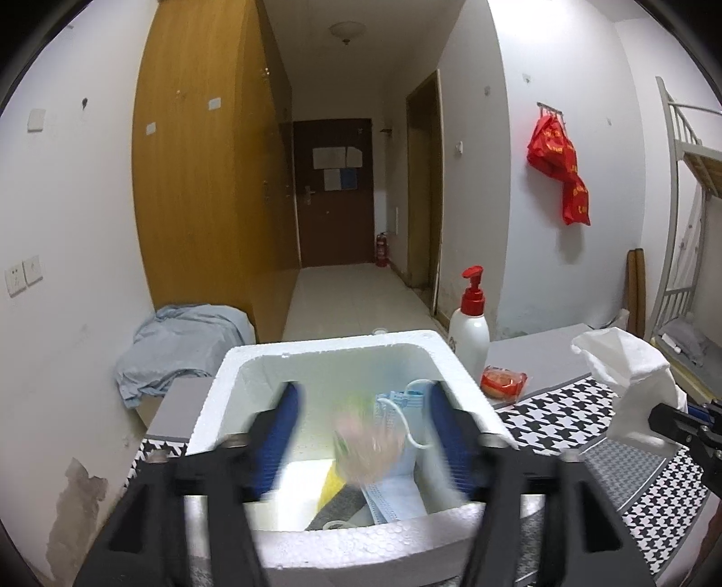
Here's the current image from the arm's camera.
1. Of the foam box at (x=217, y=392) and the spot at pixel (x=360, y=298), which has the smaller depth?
foam box at (x=217, y=392)
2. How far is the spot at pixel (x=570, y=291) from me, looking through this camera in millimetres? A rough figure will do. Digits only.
1379
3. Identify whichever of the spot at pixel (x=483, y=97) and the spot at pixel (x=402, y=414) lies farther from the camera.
spot at pixel (x=483, y=97)
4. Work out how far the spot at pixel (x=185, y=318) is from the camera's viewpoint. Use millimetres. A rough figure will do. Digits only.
1144
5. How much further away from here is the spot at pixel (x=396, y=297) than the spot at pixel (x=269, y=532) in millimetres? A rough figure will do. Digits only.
2609
